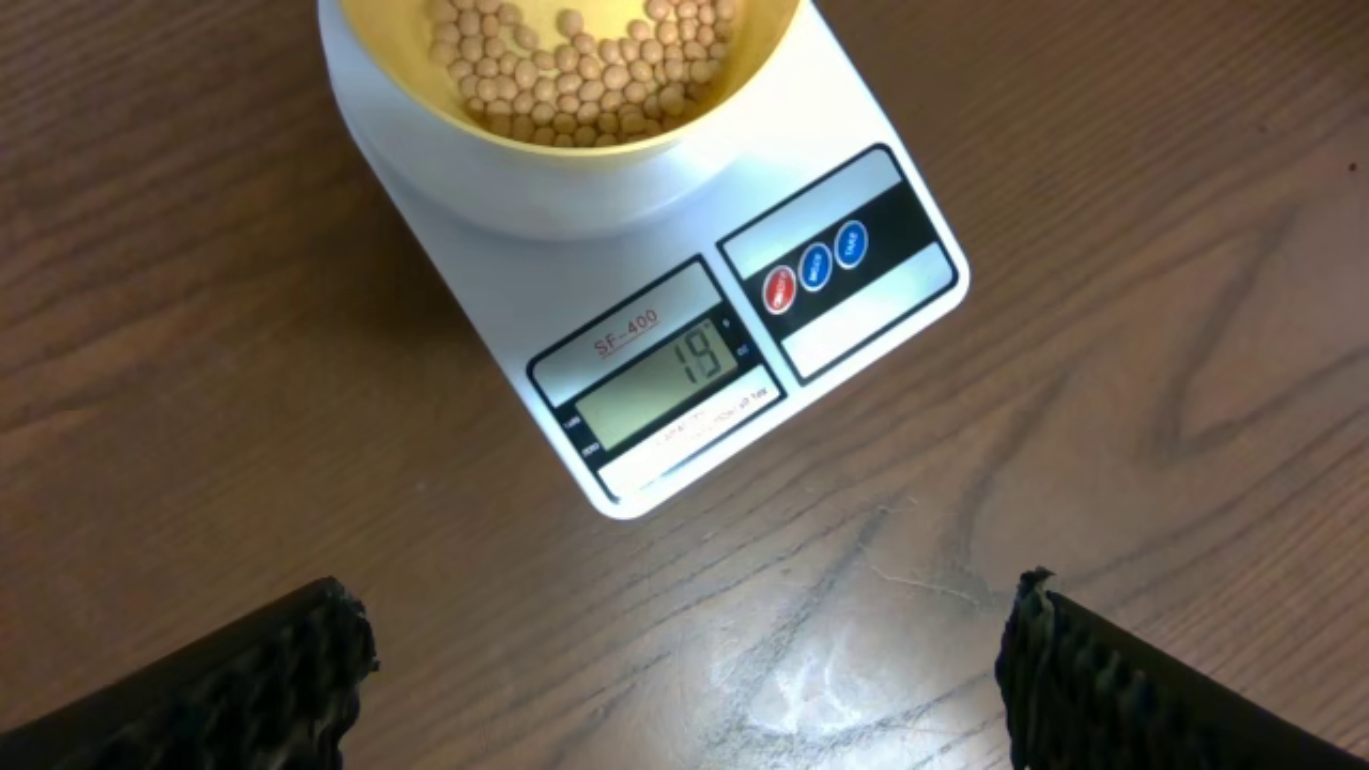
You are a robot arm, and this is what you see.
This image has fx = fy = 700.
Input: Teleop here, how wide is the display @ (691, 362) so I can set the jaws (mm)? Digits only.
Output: 18
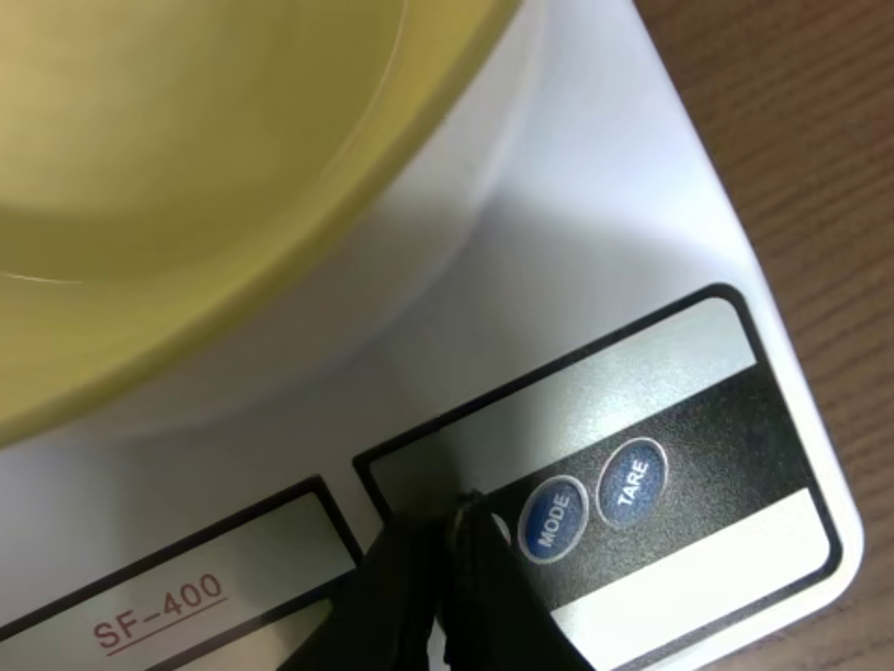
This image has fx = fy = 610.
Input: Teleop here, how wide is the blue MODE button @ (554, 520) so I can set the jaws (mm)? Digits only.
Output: 14
